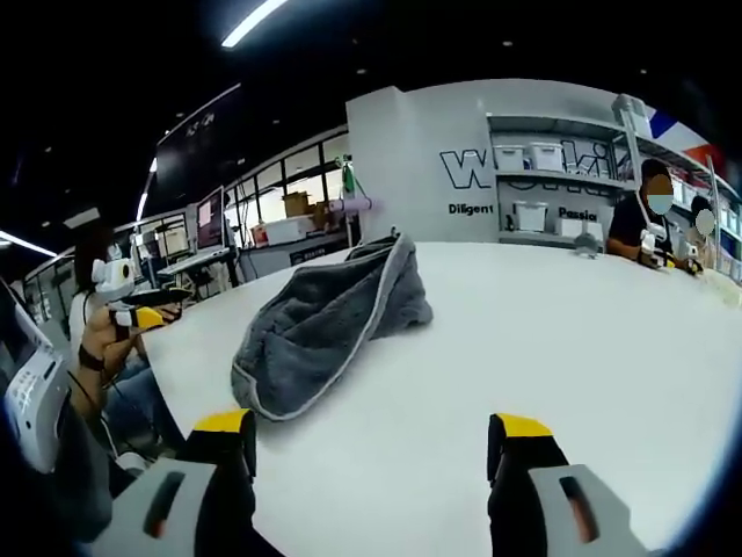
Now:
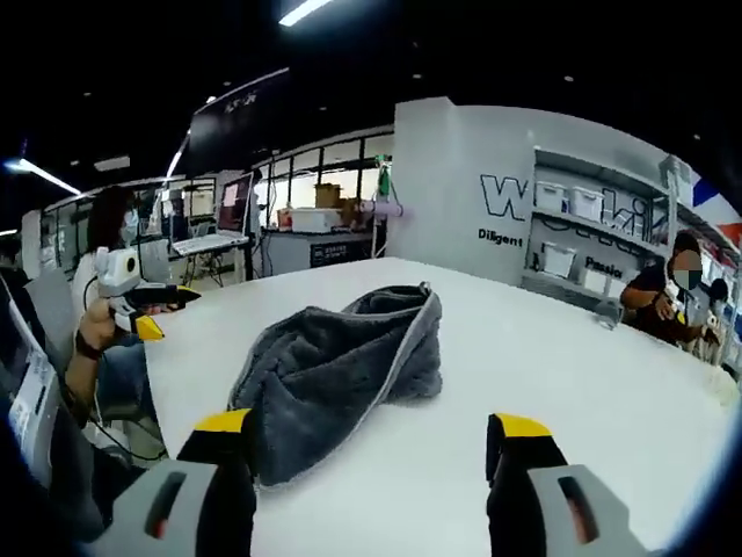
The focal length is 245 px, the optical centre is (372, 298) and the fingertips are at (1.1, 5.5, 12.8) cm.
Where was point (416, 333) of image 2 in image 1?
[395, 265]
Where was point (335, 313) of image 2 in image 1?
[320, 267]
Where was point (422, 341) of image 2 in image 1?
[403, 273]
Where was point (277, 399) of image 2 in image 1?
[278, 349]
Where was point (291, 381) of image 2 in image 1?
[289, 335]
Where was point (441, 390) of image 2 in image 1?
[432, 317]
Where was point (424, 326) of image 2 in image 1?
[401, 258]
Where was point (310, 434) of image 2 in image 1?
[311, 369]
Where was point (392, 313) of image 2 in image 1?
[370, 255]
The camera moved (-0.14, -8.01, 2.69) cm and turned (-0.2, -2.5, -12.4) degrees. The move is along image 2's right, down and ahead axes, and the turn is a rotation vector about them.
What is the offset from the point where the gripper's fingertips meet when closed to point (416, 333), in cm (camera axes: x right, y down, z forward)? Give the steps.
In image 1: (395, 265)
Lens distortion: small
With the camera's turn undone = (395, 265) rotated by (0.2, 2.5, 12.4) degrees = (412, 271)
Parallax in y = 271 − 333 = -62 px
Pixels from centre = 271 − 298 = -27 px
Depth = (focal length × move down − pixels from centre × move ahead) ÷ parallax = (245 × (-8.01) − (-27) × 2.69) ÷ (-62) = (-1962.45 − (-72.63)) ÷ (-62) = -1889.82 ÷ (-62) = 30.5 cm
Right of the camera = (x − centre x) × depth ÷ focal length = (416 − 372) × 30.5 ÷ 245 = 5.5 cm
Down from the camera = (y − centre y) × depth ÷ focal length = (333 − 298) × 30.5 ÷ 245 = 4.4 cm
From the fingertips = (right, down, depth) − fingertips = (5.5, 4.4, 30.5) − (1.1, 5.5, 12.8) = (4.4, -1.1, 17.7) cm
Between the fingers? no
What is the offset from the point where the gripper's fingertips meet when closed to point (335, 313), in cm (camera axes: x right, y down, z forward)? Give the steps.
In image 1: (320, 267)
Lens distortion: small
With the camera's turn undone = (320, 267) rotated by (0.2, 2.5, 12.4) degrees = (339, 257)
Parallax in y = 257 − 313 = -56 px
Pixels from centre = 257 − 298 = -41 px
Depth = (focal length × move down − pixels from centre × move ahead) ÷ parallax = (245 × (-8.01) − (-41) × 2.69) ÷ (-56) = (-1962.45 − (-110.29)) ÷ (-56) = -1852.16 ÷ (-56) = 33.1 cm
Right of the camera = (x − centre x) × depth ÷ focal length = (335 − 372) × 33.1 ÷ 245 = -5.0 cm
Down from the camera = (y − centre y) × depth ÷ focal length = (313 − 298) × 33.1 ÷ 245 = 2.0 cm
From the fingertips = (right, down, depth) − fingertips = (-5.0, 2.0, 33.1) − (1.1, 5.5, 12.8) = (-6.1, -3.5, 20.3) cm
Between the fingers? no
